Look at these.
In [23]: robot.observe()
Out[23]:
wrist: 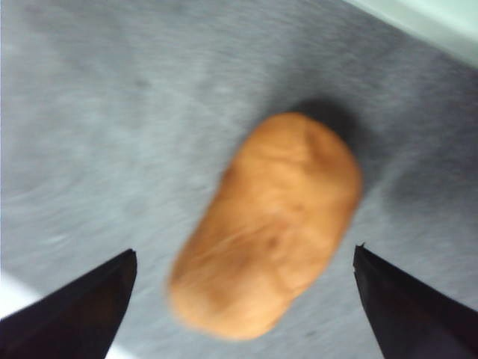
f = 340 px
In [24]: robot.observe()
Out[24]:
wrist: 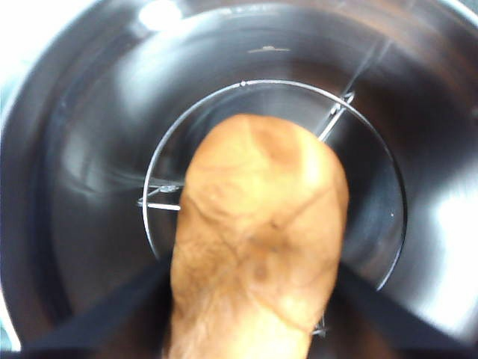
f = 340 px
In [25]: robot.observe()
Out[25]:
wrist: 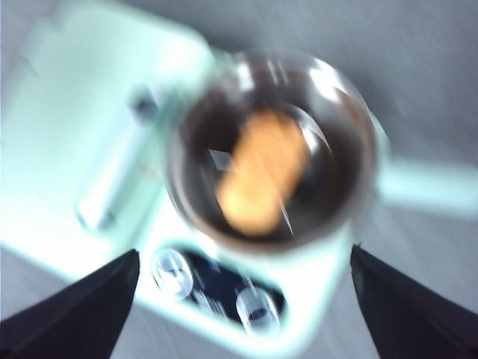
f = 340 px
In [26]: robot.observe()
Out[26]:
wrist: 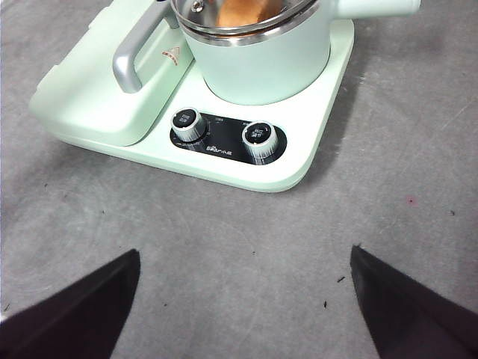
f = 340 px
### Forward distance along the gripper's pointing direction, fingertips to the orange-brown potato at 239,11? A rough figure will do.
Looks like 26cm.

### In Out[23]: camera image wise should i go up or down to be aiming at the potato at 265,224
Go up.

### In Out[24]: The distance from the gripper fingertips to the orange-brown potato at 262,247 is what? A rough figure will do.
I estimate 4cm.

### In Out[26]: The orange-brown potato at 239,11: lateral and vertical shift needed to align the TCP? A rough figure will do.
Shift 1cm left and 10cm up.

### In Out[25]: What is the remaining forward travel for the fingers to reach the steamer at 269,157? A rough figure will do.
About 13cm along the axis.

